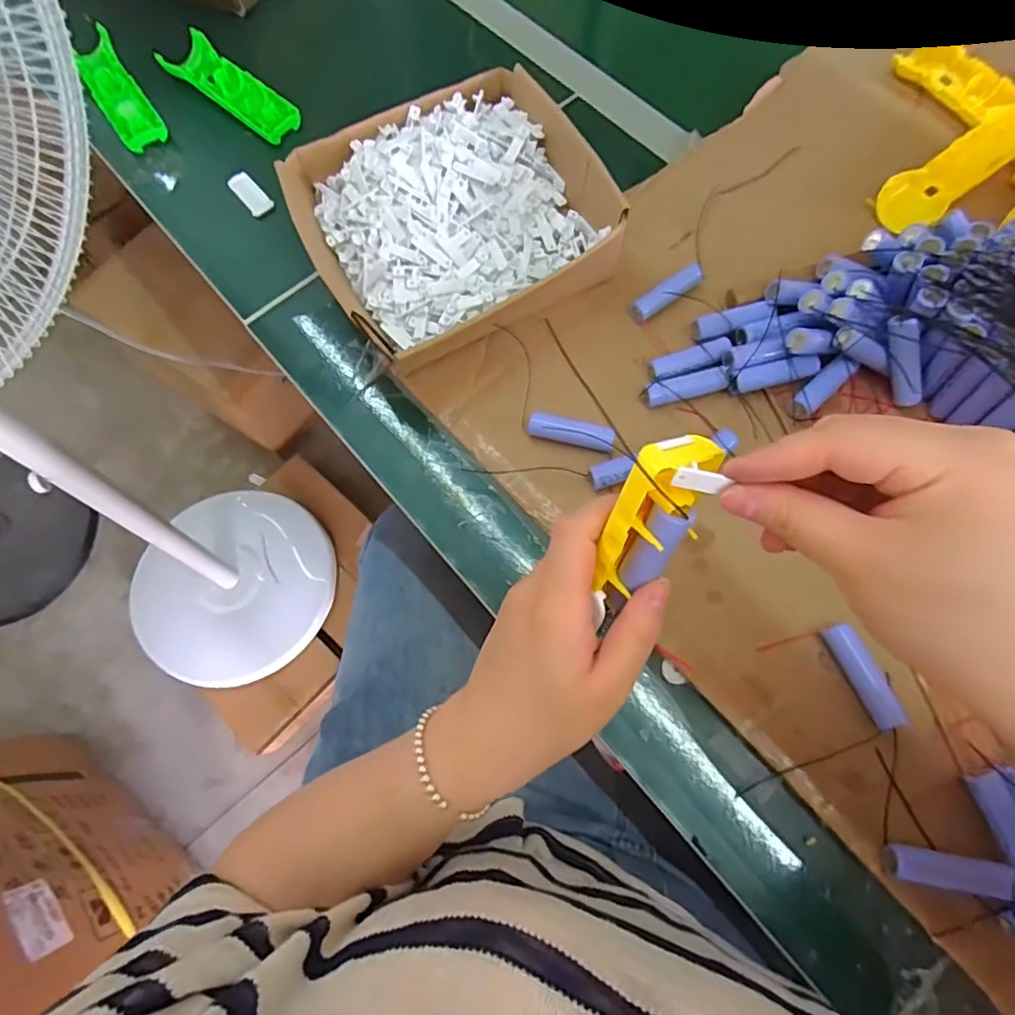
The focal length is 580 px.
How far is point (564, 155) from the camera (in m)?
0.458
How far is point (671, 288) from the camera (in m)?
0.469
